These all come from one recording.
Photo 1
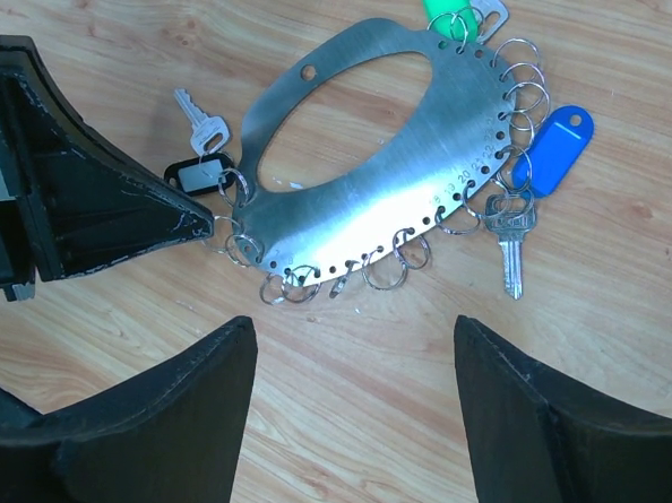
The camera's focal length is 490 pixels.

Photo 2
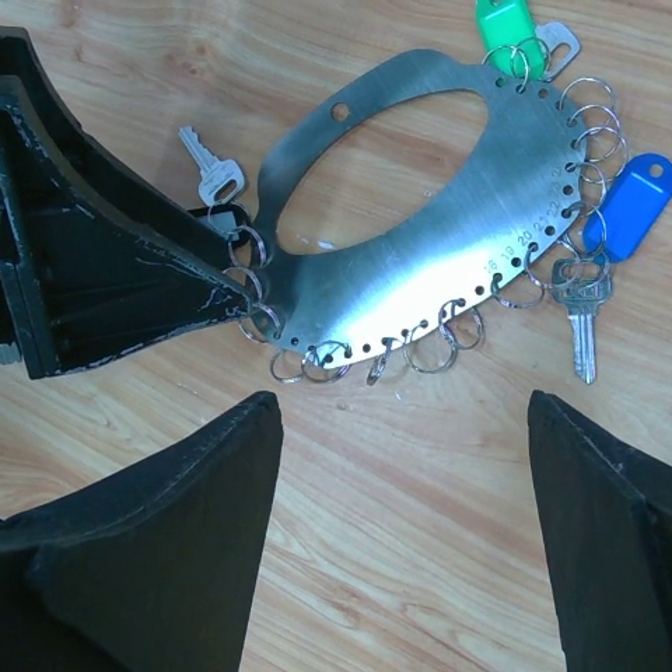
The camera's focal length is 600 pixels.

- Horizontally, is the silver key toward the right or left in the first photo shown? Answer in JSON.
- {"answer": "left"}
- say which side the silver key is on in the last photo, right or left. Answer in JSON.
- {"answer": "right"}
